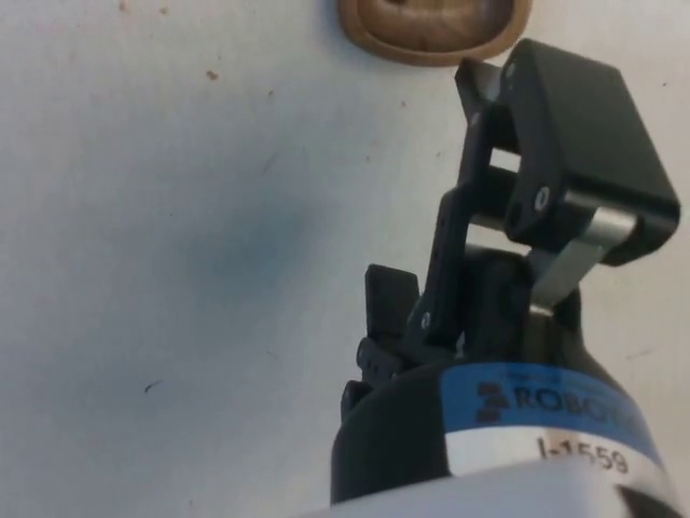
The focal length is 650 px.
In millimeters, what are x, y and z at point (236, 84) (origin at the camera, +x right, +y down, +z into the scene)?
(-50, -84, 297)

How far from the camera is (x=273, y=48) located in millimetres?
287

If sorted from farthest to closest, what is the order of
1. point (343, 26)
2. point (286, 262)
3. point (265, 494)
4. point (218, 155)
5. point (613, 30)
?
point (265, 494) → point (286, 262) → point (218, 155) → point (613, 30) → point (343, 26)

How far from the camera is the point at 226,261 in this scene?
0.356 meters

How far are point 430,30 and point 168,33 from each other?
0.111 m

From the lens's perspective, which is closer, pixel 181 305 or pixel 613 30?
pixel 613 30

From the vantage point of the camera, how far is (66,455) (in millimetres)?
451

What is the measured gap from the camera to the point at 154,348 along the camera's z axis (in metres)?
0.393

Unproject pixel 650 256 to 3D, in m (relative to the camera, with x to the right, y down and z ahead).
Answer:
(0.166, -0.008, 0.363)

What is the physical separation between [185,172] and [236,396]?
0.163 meters

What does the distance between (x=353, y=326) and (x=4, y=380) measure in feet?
0.711

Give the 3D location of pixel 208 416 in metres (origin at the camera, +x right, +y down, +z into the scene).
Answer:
(-0.091, 0.095, 0.431)

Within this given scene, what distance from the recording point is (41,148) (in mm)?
313

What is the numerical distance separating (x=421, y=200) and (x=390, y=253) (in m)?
0.036

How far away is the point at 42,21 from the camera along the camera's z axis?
0.278 metres

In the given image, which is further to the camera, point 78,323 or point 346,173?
point 78,323

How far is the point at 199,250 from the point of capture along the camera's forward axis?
1.153 ft

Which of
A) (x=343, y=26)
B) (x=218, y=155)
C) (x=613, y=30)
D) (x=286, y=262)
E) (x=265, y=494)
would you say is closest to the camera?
(x=343, y=26)

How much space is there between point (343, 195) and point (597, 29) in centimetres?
13.7

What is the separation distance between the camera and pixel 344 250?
0.354 metres

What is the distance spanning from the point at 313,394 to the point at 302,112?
0.632 feet

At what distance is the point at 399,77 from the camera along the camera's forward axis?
11.68 inches

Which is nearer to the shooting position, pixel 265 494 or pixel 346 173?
pixel 346 173
